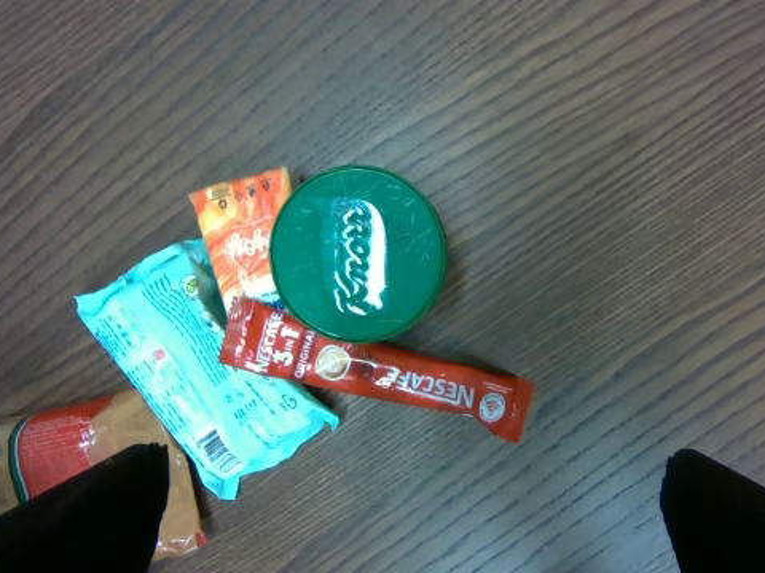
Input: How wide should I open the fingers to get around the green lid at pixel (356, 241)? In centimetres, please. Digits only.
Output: 6.5
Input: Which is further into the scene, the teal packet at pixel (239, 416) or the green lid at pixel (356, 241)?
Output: teal packet
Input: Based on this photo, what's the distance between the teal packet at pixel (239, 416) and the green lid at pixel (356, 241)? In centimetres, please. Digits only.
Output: 12.7
